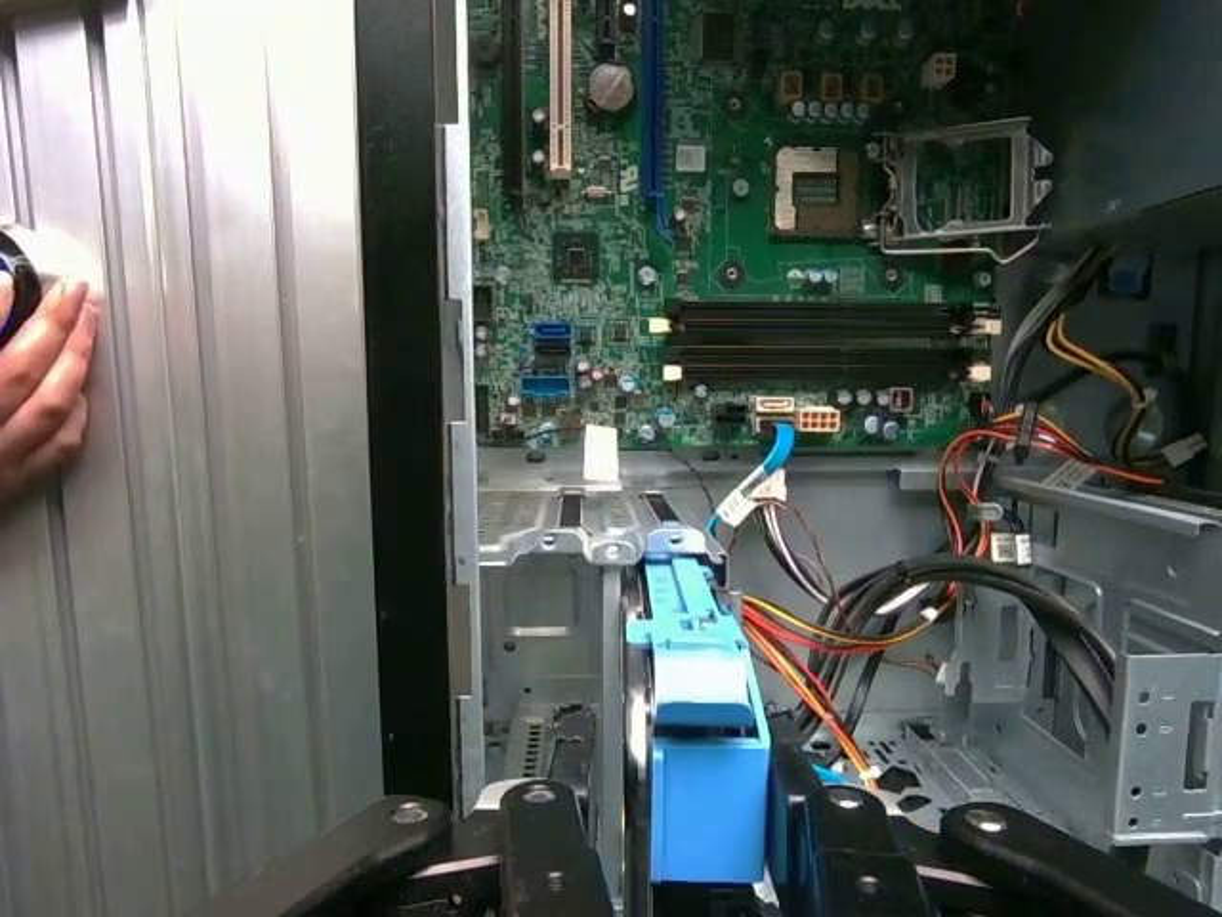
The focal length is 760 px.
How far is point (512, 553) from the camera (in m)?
0.223
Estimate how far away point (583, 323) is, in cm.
35.3
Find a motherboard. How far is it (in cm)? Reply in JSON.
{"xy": [753, 209], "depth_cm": 35.2}
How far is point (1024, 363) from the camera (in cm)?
35.6
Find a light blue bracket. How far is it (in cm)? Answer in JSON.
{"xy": [711, 725], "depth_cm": 13.3}
